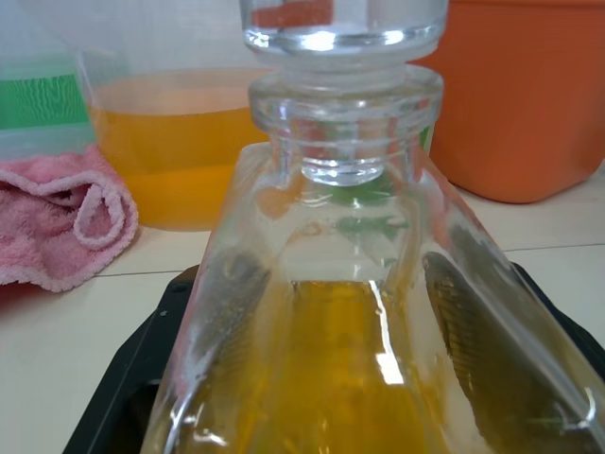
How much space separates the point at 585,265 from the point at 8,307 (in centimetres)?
35.5

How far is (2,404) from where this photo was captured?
0.515 feet

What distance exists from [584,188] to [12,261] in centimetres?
44.4

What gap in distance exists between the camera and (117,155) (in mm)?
252

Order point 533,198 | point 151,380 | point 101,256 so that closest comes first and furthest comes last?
point 151,380 → point 101,256 → point 533,198

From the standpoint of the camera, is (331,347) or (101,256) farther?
(101,256)

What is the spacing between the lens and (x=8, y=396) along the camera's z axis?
16.0cm

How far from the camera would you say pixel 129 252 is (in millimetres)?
250

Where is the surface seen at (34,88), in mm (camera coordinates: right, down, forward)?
(-226, -116, 309)

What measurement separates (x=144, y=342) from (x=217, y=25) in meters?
0.216

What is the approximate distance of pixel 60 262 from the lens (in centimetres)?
22.3

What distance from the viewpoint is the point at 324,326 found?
2.38 inches

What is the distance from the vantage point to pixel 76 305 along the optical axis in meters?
0.207

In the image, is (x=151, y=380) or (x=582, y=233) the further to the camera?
(x=582, y=233)

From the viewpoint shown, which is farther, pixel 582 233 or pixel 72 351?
pixel 582 233

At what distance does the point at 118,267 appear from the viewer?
9.30 inches

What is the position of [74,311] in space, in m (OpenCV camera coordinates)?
(-0.126, 0.047, 0.203)

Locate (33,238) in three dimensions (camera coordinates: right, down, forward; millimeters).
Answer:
(-164, 8, 224)

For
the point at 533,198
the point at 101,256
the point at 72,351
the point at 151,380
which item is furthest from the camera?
the point at 533,198

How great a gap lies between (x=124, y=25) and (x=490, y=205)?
0.294m

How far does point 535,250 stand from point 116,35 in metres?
0.302

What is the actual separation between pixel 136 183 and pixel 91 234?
44mm

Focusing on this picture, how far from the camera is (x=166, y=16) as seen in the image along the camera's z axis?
21.1 centimetres
